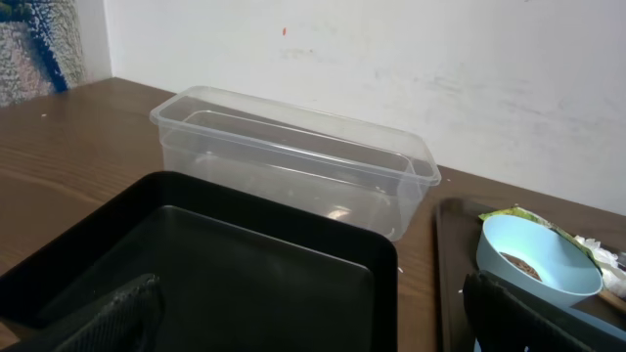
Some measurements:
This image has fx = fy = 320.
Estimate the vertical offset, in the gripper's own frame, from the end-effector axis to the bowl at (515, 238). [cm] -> The gripper's vertical error to the bowl at (515, 238), expressed in its own frame, is 17.1 cm down.
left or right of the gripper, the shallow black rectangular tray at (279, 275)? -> Left.
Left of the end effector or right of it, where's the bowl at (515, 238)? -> I'm going with right.
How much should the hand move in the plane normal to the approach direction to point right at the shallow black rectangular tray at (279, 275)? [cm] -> Move 3.5 cm to the left and 15.0 cm down.
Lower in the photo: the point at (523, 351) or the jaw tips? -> The point at (523, 351) is lower in the photo.
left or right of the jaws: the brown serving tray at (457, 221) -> Looks like right.
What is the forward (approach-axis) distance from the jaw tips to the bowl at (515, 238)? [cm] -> I'd say 25.1 cm.
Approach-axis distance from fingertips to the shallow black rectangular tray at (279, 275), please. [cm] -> 16.5 cm from the fingertips.
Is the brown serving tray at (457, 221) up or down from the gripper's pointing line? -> In the gripper's own frame, pointing straight at the brown serving tray at (457, 221) requires the gripper to move down.
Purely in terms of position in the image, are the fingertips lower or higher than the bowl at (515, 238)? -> In the image, the fingertips appear lower than the bowl at (515, 238).
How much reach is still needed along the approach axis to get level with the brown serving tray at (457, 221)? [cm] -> Approximately 30.7 cm.
